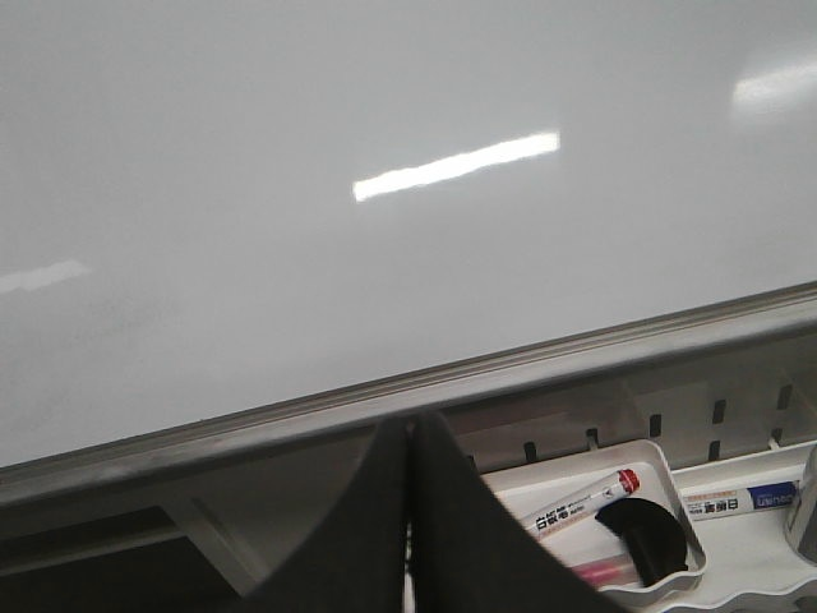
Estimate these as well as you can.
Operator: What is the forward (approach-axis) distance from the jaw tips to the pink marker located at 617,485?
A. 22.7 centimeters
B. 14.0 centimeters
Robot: A
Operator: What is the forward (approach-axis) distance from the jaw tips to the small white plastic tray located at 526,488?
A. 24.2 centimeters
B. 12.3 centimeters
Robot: A
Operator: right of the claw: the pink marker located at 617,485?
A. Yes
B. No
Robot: A
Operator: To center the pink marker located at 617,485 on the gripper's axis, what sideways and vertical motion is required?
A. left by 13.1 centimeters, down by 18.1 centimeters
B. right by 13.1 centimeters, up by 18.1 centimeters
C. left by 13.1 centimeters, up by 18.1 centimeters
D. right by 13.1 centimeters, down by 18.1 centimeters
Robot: D
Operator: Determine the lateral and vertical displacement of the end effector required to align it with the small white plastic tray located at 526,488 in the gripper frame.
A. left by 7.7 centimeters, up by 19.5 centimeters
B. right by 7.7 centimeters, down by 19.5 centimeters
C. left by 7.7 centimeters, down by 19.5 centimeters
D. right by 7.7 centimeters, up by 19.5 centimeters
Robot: B
